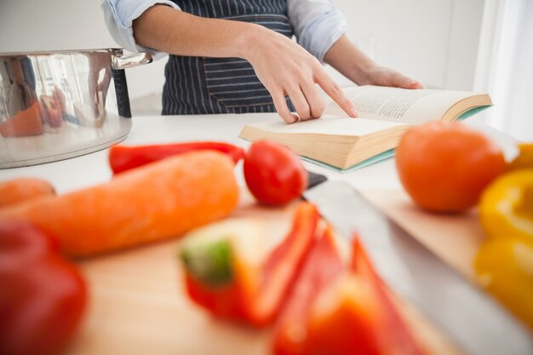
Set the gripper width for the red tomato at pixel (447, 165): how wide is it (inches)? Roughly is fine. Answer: Just about 3 inches.
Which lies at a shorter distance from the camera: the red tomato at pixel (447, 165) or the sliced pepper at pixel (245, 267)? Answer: The sliced pepper is in front.
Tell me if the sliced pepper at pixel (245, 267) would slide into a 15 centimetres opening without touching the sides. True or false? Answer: true
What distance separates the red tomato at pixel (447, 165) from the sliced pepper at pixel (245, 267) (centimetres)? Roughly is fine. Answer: Best guess: 16 centimetres.
